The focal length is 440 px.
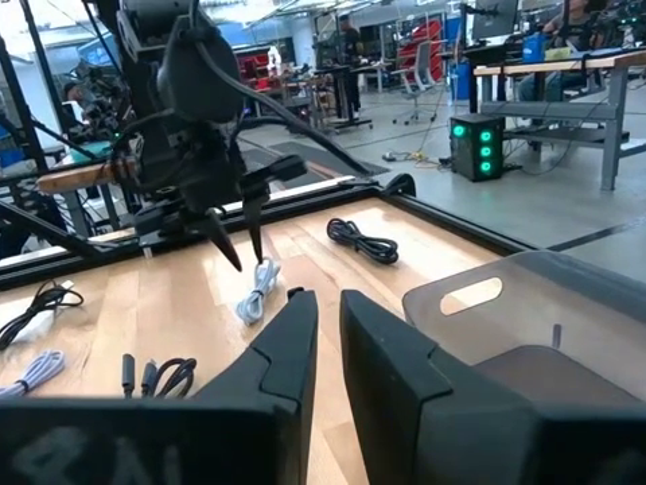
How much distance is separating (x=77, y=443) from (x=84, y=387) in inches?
16.90

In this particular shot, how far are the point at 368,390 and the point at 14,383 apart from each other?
1.537ft

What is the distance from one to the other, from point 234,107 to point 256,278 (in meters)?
0.230

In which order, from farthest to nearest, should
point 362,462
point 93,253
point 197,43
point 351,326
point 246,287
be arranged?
point 93,253, point 246,287, point 197,43, point 362,462, point 351,326

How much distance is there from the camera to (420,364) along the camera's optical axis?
70 millimetres

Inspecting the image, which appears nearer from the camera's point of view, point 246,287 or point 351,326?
point 351,326

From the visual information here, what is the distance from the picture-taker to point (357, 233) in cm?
61.4

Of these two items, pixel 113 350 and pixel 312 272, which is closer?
pixel 113 350

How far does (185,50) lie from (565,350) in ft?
1.278

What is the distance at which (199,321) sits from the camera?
48.2 centimetres

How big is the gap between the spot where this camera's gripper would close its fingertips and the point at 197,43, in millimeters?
301

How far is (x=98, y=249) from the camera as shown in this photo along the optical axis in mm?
689

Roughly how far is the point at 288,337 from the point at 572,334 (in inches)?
14.15

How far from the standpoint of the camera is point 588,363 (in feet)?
1.144

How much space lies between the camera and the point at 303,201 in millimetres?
813

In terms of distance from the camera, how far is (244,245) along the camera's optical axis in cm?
68.8

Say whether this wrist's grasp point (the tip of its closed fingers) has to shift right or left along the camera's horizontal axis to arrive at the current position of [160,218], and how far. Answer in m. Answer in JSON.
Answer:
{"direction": "left", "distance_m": 0.170}

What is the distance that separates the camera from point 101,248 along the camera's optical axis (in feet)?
2.287

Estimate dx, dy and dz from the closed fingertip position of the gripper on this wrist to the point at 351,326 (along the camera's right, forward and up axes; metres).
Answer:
(0.005, -0.018, 0.000)

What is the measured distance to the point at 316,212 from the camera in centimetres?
80.3

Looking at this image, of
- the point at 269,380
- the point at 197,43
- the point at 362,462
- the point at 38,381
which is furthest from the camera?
the point at 38,381

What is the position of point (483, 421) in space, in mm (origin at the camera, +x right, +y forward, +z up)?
(17, 47, -19)

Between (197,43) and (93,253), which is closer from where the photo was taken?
(197,43)

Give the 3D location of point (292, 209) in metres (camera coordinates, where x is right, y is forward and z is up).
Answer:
(-0.057, 0.789, 0.061)

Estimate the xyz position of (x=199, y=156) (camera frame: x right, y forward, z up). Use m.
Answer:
(-0.114, 0.389, 0.079)

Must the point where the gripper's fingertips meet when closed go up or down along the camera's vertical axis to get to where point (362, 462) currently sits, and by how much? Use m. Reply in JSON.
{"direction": "down", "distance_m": 0.126}

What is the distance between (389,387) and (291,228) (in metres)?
0.668
